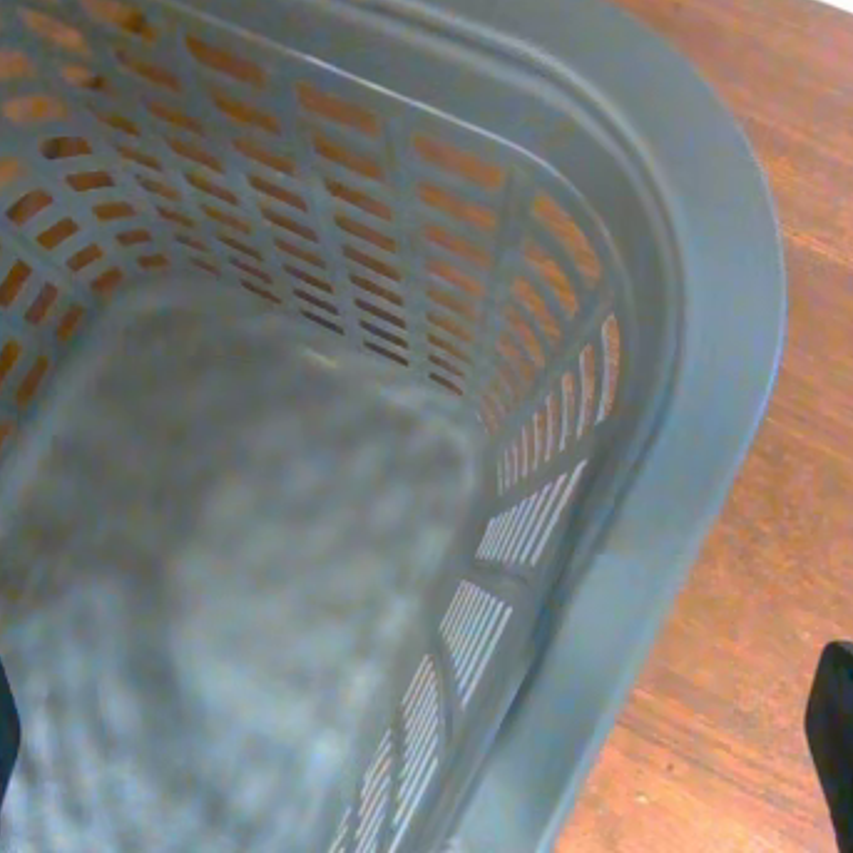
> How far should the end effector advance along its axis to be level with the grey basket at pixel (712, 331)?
6.3 cm.
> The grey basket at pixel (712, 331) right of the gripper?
Yep.
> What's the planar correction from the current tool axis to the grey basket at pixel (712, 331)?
5.3 cm to the right, 2.2 cm up.
